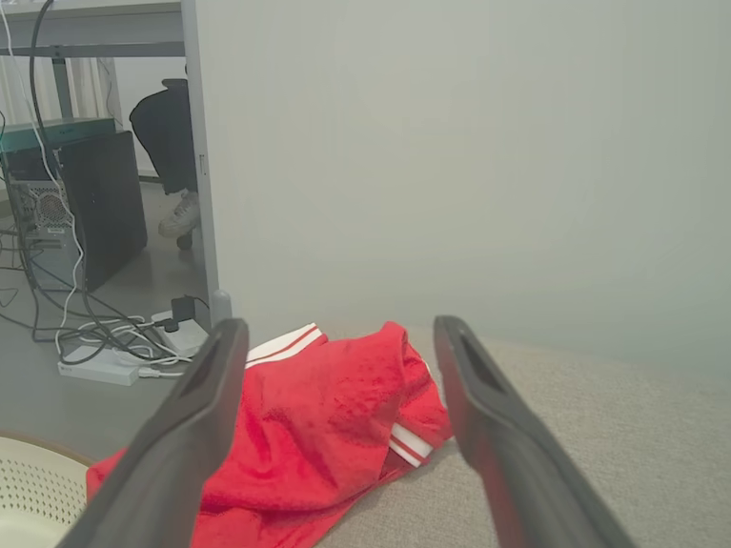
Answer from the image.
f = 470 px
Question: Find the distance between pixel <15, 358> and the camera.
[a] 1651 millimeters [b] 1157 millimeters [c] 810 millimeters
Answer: [b]

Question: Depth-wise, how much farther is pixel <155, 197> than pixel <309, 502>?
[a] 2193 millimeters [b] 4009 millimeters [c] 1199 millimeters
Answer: [a]

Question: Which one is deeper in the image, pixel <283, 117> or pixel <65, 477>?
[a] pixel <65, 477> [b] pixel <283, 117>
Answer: [b]

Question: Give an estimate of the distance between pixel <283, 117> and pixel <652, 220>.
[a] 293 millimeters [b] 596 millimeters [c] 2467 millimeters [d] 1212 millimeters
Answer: [b]

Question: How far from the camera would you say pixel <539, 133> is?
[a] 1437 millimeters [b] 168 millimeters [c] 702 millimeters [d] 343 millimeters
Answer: [c]

